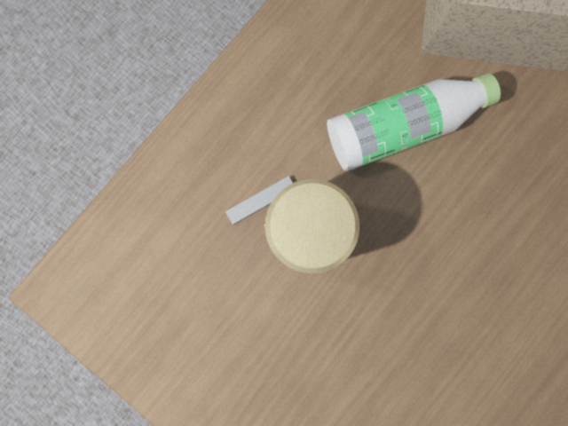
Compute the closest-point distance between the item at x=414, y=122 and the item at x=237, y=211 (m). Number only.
0.051
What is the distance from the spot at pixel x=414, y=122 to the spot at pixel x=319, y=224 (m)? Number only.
0.147
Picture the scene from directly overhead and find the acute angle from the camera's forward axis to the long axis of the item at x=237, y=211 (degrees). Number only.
60
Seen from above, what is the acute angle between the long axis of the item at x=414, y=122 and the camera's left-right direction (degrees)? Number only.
21
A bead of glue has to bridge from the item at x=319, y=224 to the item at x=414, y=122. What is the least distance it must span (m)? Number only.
0.033
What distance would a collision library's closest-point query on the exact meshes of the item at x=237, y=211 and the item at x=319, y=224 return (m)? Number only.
0.006
